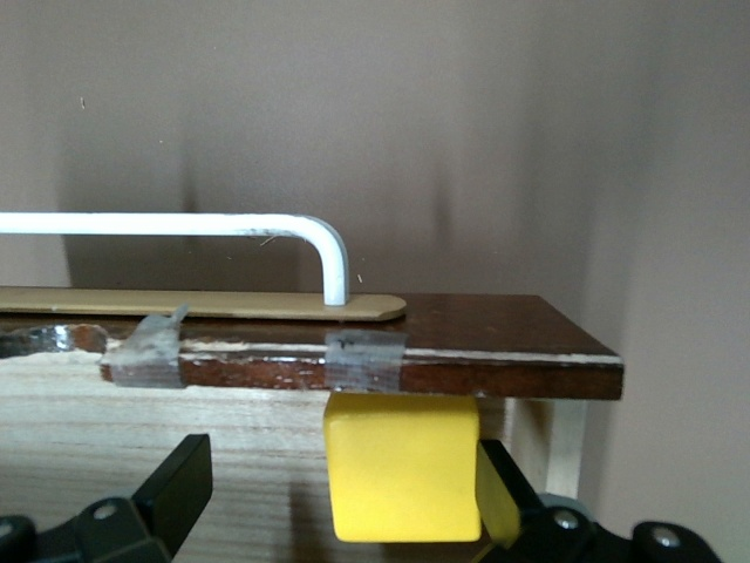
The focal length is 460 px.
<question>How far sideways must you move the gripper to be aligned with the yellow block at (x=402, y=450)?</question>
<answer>right by 1.8 centimetres</answer>
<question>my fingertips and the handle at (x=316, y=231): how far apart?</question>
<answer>7.9 centimetres</answer>
